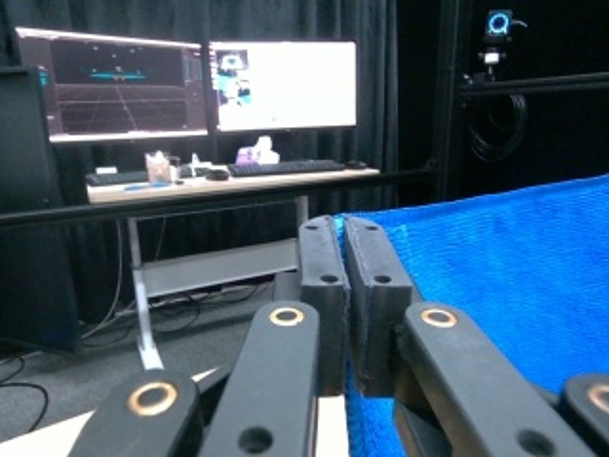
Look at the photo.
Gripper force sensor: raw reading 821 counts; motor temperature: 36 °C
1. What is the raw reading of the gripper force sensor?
The gripper force sensor's raw reading is 821 counts.
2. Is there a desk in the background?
Yes, there is a desk in the background.
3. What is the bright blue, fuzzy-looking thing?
It looks like a blue towel or similar cloth.
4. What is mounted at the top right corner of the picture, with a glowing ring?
A camera
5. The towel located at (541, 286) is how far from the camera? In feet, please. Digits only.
0.7
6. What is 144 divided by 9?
16
